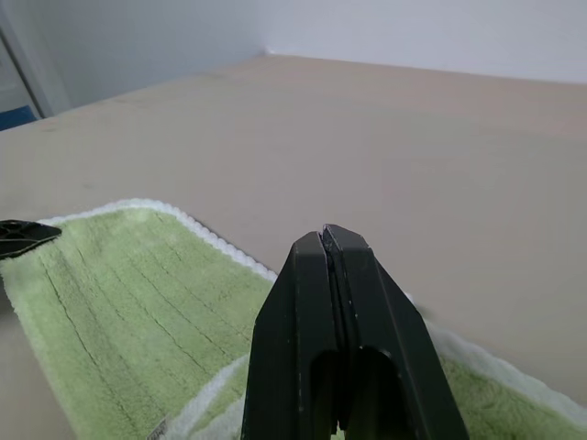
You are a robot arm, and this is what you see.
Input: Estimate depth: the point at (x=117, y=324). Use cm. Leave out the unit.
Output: 19.8
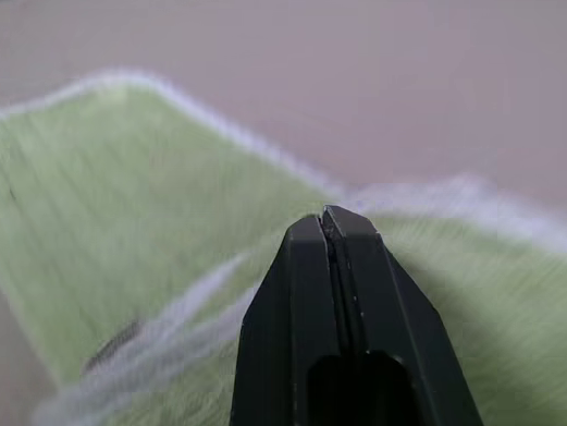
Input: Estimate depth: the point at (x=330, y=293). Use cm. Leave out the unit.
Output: 6.6
